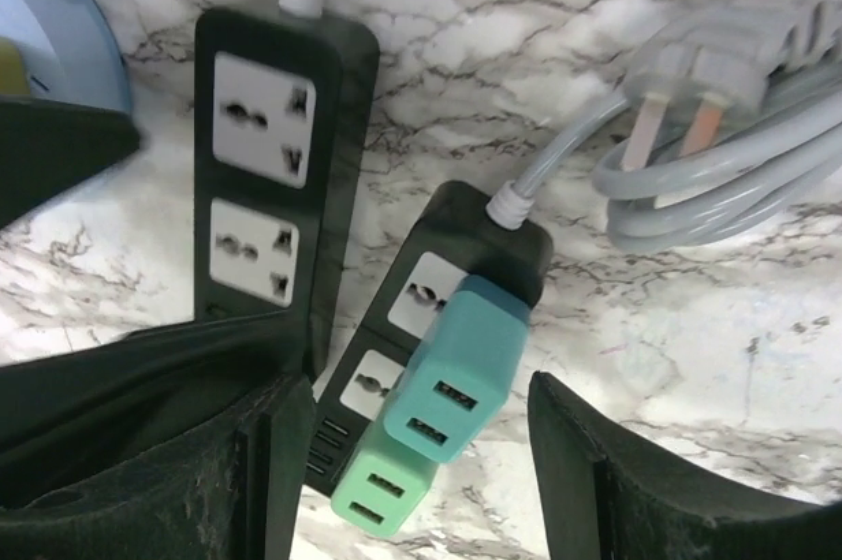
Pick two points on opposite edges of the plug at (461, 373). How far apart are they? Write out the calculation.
Physical size ≈ 5.6 cm
Edge pixels: (415, 449), (510, 295)
Size in the image = sqrt((510 - 415)^2 + (449 - 295)^2) = 181 px
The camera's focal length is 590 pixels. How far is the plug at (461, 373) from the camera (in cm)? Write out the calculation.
Depth = focal length * physical size / size in the image = 590 * 5.6 / 181 = 18.3 cm
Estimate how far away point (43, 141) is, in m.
0.166
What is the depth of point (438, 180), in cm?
21.5
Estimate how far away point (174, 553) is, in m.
0.073
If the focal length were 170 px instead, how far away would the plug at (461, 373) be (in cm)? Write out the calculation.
Depth = focal length * physical size / size in the image = 170 * 5.6 / 181 = 5.3 cm
